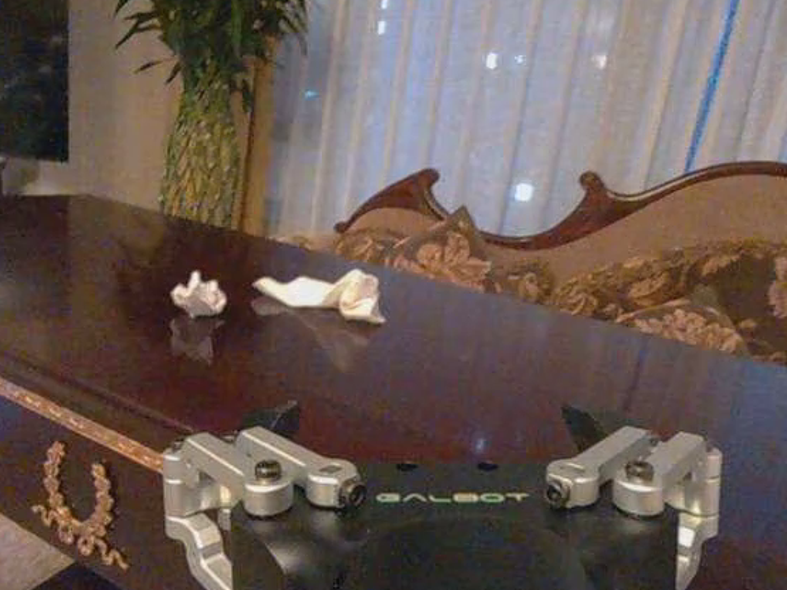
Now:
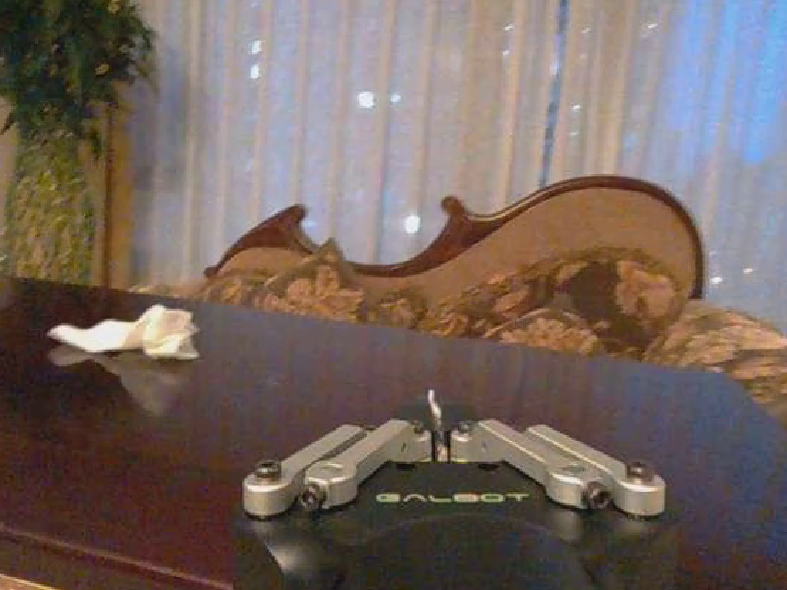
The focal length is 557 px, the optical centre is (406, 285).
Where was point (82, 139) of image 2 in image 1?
[235, 91]
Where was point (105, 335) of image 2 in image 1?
[303, 291]
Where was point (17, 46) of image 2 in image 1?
[188, 1]
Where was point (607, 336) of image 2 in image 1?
[754, 338]
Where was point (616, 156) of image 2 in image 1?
[782, 140]
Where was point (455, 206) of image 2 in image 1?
[594, 182]
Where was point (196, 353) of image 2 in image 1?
[383, 318]
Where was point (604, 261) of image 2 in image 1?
[760, 256]
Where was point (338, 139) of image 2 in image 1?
[473, 103]
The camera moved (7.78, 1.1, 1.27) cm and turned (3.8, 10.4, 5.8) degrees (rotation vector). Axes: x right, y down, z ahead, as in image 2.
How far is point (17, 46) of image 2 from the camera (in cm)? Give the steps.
Same point in image 1: (188, 1)
Lens distortion: small
Corrected for the turn = (188, 1) rotated by (-3.8, -10.4, -5.8) degrees = (42, 51)
Shift in x = 42 - 17 = 25 px
Pixels from centre = 42 - 406 = -364 px
Depth = (focal length * move right - pixels from centre * move ahead) / shift = (557 * 7.78 - (-364) * 1.27) / 25 = (4333.46 - (-462.28)) / 25 = 4795.74 / 25 = 191.8 cm
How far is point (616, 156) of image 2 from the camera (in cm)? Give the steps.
Same point in image 1: (782, 140)
Lens distortion: small
Corrected for the turn = (782, 140) rotated by (-3.8, -10.4, -5.8) degrees = (633, 162)
Shift in x = 633 - 616 = 17 px
Pixels from centre = 633 - 406 = 227 px
Depth = (focal length * move right - pixels from centre * move ahead) / shift = (557 * 7.78 - 227 * 1.27) / 17 = (4333.46 - 288.29) / 17 = 4045.17 / 17 = 238.0 cm
